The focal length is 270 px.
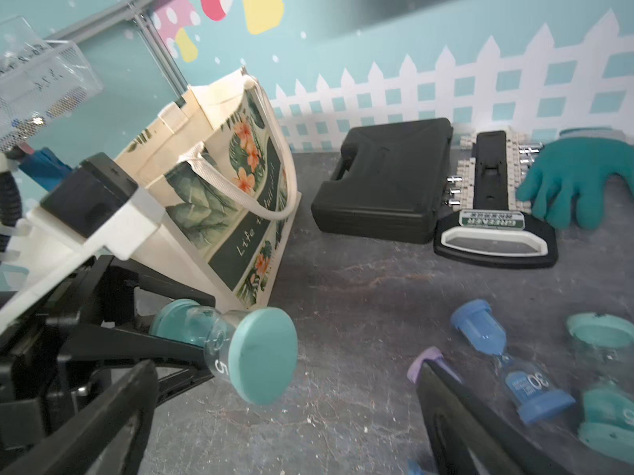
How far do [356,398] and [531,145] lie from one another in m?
0.455

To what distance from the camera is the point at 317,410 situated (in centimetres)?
32.2

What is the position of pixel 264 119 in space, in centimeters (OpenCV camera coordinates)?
(-7.8, -16.0, 37.6)

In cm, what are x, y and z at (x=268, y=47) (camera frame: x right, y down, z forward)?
(-11.1, -40.1, 58.0)

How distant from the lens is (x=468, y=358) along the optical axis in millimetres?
315

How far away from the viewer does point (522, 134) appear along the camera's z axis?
491 mm

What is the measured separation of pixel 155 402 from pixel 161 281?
0.380 feet

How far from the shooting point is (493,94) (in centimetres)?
48.7

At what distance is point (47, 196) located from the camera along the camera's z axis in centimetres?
10.8

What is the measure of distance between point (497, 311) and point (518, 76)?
1.183ft

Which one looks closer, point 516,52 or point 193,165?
point 193,165

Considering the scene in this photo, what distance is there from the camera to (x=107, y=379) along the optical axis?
13.1 cm

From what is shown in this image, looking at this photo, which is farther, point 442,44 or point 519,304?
point 442,44

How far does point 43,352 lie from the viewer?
119 millimetres

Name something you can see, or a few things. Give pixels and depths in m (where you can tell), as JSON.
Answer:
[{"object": "loose teal hourglass", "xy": [605, 416]}, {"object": "blue hourglass", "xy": [527, 386], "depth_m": 0.257}]

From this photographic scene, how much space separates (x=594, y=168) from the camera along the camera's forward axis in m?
0.396

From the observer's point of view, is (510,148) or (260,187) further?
(510,148)

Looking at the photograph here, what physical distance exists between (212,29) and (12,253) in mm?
683
